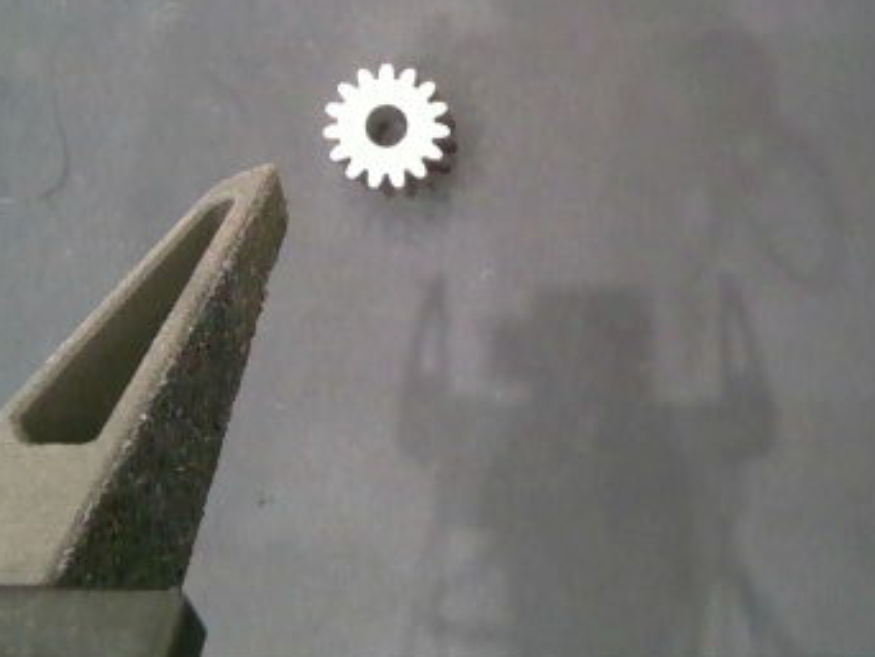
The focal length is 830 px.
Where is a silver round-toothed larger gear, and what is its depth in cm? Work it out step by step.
Position in the image: (390, 129)
Opposite edges: (375, 72), (404, 191)
Span in the image = sqrt((404 - 375)**2 + (191 - 72)**2) = 122 px
Real span ~ 4.1 cm
Depth = focal length * real span / span in the image = 830 * 4.1 / 122 = 27.9 cm
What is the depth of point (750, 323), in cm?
29.8
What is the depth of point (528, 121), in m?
0.303
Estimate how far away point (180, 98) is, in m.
0.306
